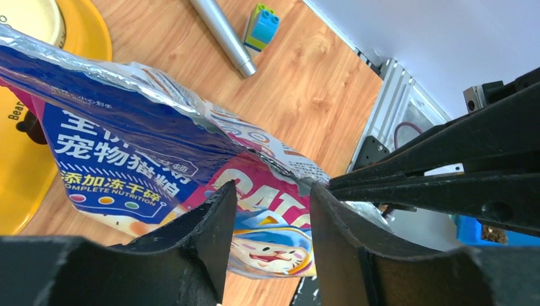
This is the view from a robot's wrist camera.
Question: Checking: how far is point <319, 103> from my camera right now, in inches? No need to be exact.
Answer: The depth is 21 in.

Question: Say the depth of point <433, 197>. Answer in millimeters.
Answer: It's about 119 mm away.

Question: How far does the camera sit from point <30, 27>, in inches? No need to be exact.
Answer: About 12 in from the camera.

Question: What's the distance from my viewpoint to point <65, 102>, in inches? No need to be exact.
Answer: 4 in or so.

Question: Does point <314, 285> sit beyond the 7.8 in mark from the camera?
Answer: Yes.

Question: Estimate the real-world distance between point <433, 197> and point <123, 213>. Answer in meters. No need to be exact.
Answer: It's about 0.24 m.

